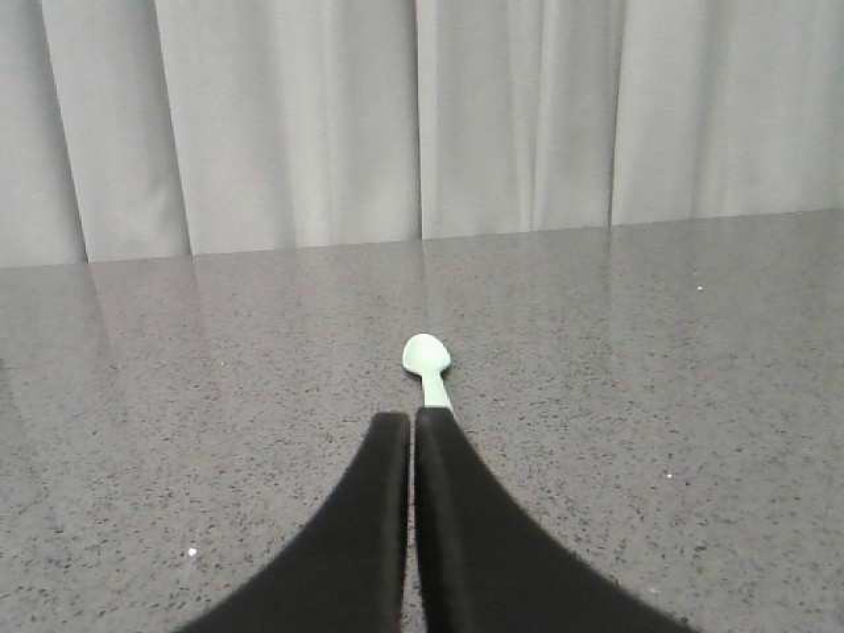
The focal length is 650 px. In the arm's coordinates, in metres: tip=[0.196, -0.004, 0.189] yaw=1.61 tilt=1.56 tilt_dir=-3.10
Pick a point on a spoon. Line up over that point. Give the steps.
Spoon: pixel (426, 359)
Where the gripper would land: below the picture
Error right in the picture: about 0.015 m
Error up in the picture: about 0.289 m
Picture right, in the arm's axes = (cos(yaw), sin(yaw)) = (cos(1.61), sin(1.61)) = (-0.039, 0.999)
Picture up, in the arm's axes = (-sin(yaw), cos(yaw)) = (-0.999, -0.039)
Move = error right * picture right + error up * picture up = 0.015 * (-0.039, 0.999) + 0.289 * (-0.999, -0.039) = (-0.289, 0.004) m
Goal = tip + move = (0.196, -0.004) + (-0.289, 0.004) = (-0.093, 0.000) m
Distance to move = sqrt((-0.289)^2 + 0.004^2) = 0.289 m
Lined up already (within 0.02 m)? 0.289 >= 0.02, so no
